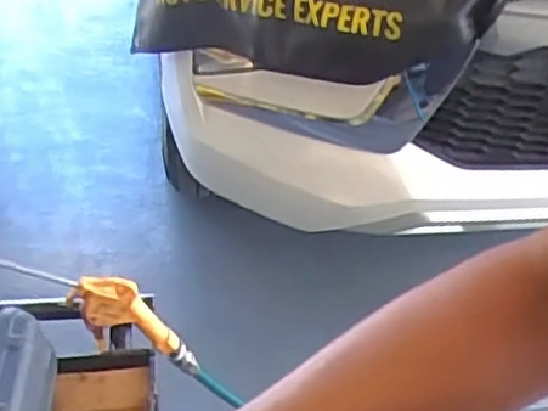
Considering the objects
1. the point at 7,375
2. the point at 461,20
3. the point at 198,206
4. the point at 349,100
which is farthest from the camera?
the point at 198,206

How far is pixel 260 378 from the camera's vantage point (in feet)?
6.683

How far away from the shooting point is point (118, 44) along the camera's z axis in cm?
258.0

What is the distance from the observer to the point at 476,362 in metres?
0.404

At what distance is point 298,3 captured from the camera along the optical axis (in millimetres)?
1176

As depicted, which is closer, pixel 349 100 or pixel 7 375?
pixel 7 375

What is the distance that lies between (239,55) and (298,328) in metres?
0.930

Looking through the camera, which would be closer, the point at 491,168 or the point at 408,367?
the point at 408,367

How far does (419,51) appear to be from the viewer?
1.181 metres

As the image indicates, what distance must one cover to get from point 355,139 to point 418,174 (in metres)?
0.133

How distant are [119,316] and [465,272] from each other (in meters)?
0.409

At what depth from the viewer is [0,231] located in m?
2.003

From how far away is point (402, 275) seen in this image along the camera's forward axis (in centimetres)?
198.1

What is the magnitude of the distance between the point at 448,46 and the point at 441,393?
86.9 centimetres

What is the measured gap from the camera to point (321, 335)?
6.684 ft

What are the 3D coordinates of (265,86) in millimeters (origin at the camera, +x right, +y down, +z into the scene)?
(-15, -211, 1342)

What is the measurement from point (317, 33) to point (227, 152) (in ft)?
1.259

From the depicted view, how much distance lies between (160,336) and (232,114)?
2.393 feet

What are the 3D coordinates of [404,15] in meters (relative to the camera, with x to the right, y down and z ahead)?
(0.201, -0.294, 1.157)

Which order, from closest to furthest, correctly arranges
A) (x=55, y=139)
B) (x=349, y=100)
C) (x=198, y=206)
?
(x=349, y=100) < (x=198, y=206) < (x=55, y=139)

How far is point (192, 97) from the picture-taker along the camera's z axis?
144.3 centimetres

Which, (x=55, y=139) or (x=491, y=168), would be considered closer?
(x=491, y=168)

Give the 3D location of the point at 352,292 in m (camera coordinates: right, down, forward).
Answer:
(0.209, 0.230, 1.992)
